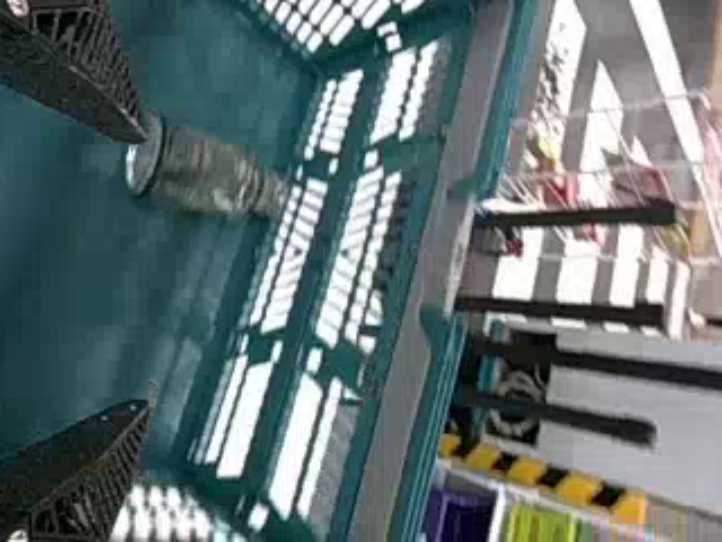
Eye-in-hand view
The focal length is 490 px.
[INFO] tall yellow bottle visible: 0.
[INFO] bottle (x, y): (208, 175)
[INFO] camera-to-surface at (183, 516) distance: 12.8 inches.
